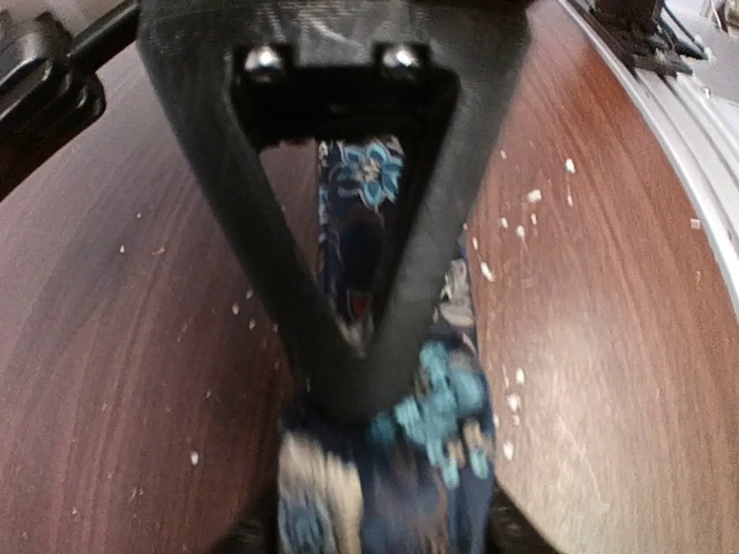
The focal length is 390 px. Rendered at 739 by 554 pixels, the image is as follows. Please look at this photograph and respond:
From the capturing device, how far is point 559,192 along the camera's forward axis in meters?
0.155

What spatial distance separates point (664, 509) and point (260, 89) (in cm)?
14.7

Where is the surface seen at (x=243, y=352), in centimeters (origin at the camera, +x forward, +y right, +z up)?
(12.5, -4.6, -2.2)

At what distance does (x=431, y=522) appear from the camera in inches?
2.53

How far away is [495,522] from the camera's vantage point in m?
0.066

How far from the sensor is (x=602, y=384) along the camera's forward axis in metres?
0.108

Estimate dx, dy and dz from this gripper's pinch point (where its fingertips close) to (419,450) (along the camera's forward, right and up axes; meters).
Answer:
(-0.022, 0.007, 0.021)

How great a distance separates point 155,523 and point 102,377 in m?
0.061

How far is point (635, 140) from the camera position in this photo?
0.175 m

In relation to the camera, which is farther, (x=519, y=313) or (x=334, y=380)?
(x=519, y=313)

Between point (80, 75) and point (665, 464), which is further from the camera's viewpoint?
point (665, 464)

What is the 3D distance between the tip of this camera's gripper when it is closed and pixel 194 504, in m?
0.059

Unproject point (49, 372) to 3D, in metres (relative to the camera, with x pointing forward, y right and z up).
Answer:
(0.124, -0.143, -0.036)

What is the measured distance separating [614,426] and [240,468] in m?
0.115

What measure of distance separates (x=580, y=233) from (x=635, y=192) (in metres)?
0.049

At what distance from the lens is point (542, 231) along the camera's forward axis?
14.3cm

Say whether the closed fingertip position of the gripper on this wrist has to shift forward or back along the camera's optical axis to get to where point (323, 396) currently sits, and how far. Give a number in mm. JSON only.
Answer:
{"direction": "back", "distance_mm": 25}

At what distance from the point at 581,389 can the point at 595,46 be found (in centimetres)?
30.0

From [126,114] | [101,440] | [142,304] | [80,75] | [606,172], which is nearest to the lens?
[80,75]

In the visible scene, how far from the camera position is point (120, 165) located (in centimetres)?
19.8

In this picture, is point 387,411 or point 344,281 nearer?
point 387,411

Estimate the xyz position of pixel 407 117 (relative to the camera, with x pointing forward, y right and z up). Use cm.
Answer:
(6.9, 0.5, 3.2)

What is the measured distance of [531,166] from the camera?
164mm

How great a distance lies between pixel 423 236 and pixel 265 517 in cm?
6.5

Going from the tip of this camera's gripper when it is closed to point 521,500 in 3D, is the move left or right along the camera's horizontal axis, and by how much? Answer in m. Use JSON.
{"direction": "right", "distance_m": 0.039}

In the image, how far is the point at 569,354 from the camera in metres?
0.115

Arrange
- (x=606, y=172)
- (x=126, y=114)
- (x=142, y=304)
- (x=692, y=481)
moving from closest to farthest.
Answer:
(x=692, y=481) < (x=142, y=304) < (x=606, y=172) < (x=126, y=114)
